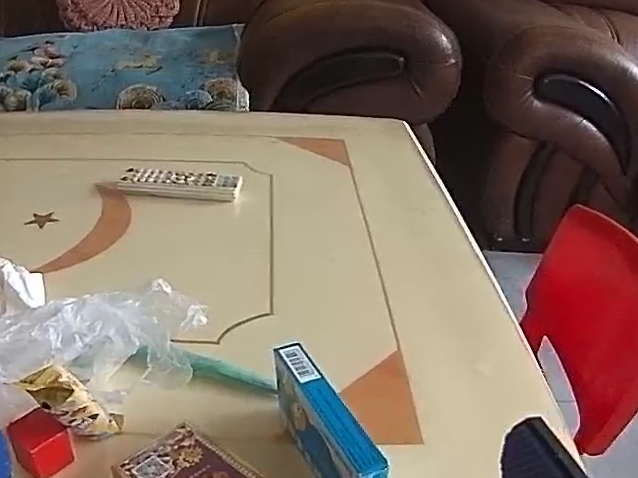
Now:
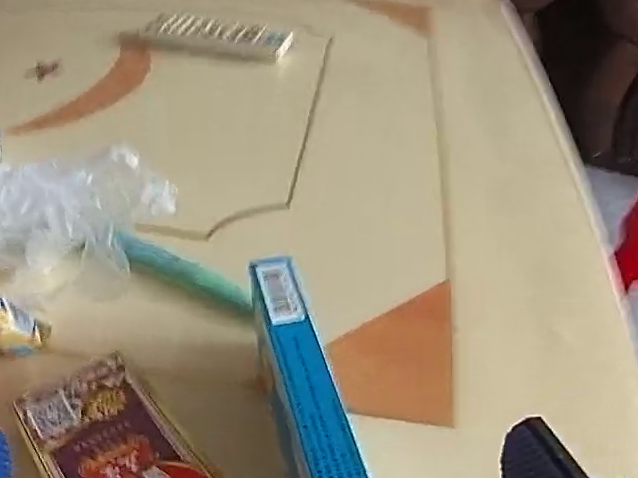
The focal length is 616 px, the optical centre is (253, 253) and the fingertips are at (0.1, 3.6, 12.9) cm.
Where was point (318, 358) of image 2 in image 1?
[337, 400]
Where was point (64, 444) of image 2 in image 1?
out of view
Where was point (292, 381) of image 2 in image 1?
[324, 414]
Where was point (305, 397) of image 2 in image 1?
[335, 422]
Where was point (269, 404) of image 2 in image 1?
[299, 442]
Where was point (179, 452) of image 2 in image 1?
[250, 477]
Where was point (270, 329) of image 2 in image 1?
[301, 386]
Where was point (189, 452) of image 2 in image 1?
[256, 476]
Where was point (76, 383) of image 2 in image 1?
[161, 447]
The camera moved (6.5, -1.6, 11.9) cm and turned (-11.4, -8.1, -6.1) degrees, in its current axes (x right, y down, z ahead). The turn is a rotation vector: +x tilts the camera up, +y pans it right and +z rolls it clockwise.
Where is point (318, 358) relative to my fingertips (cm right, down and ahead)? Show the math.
Same point in image 1: (337, 400)
Lens distortion: small
With the camera's turn undone = (337, 400) rotated by (11.4, 8.1, 6.1) degrees = (415, 290)
Disparity in x = 415 - 318 = 97 px
Pixels from centre = 415 - 253 = 162 px
Depth = (focal length × move right - pixels from centre × move ahead) / disparity = (616 × 6.5 - 162 × 11.9) / 97 = (4004 - 1927.8) / 97 = 2076.2 / 97 = 21.4 cm
Right of the camera = (x - centre x) × depth / focal length = (318 - 253) × 21.4 / 616 = 2.3 cm
Down from the camera = (y - centre y) × depth / focal length = (358 - 253) × 21.4 / 616 = 3.6 cm
Offset = (right, down, depth) - fingertips = (2.3, 3.6, 21.4) - (0.1, 3.6, 12.9) = (2.2, 0.0, 8.5) cm
Is that point where the fingertips would close? no
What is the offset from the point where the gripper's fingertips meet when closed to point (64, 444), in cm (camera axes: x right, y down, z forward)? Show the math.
Same point in image 1: out of view, so can't triangulate
Estimated depth ≈ 22.8 cm
Right of the camera ≈ -7.5 cm
Down from the camera ≈ 7.6 cm
Offset = (right, down, depth) - fingertips = (-7.5, 7.6, 22.8) - (0.1, 3.6, 12.9) = (-7.6, 4.0, 9.9) cm
Is that point where the fingertips would close? no
